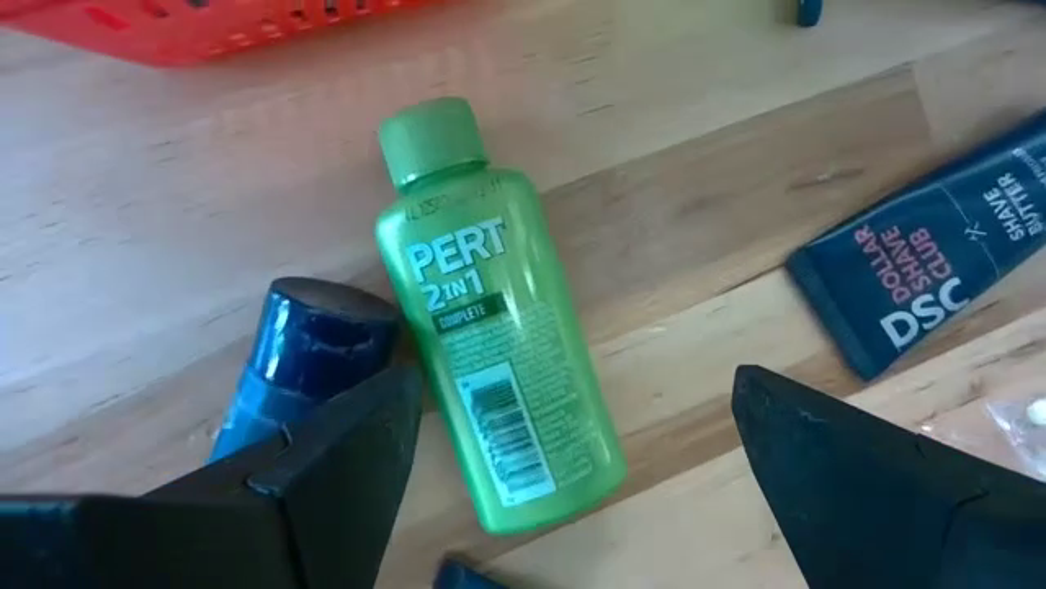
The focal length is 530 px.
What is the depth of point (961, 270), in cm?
14.5
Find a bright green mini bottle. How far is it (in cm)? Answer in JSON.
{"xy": [492, 346], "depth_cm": 11.2}
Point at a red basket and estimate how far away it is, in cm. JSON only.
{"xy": [198, 25], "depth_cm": 10.3}
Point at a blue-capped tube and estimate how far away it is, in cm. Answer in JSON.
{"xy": [303, 350], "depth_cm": 10.3}
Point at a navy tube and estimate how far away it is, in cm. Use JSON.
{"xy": [932, 264], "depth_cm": 14.6}
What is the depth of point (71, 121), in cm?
11.5
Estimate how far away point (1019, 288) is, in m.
0.165
